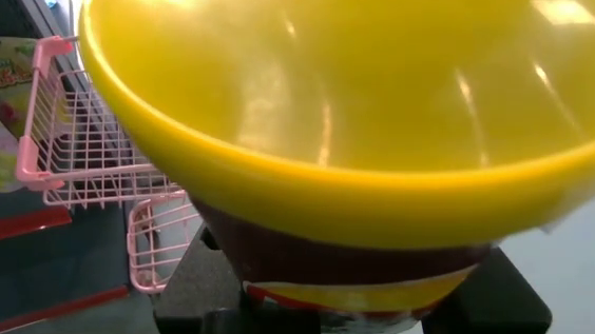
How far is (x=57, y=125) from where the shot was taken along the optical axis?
625mm

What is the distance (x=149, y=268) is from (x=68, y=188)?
0.549 m

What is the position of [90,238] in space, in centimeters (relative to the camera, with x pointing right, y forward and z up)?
(-61.3, 104.2, -21.2)

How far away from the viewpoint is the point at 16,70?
658mm

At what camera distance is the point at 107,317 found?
103.6cm

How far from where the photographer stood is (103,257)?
1023mm

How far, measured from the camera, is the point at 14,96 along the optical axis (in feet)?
2.214

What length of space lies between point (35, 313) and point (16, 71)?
0.664 m

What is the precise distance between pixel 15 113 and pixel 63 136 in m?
0.131

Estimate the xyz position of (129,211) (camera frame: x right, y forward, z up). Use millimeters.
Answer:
(-528, 1103, -139)

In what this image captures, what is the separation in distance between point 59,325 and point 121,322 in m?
0.163

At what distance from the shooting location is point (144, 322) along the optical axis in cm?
104.8

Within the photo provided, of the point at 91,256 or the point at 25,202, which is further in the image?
the point at 91,256

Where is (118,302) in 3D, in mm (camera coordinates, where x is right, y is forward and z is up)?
(-535, 1056, -408)

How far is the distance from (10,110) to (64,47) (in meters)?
0.173

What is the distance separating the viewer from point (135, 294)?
1067 millimetres

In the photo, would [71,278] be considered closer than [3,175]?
No

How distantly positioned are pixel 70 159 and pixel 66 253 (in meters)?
0.537

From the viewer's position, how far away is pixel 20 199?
67.6 centimetres

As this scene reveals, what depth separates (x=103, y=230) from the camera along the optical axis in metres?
1.058
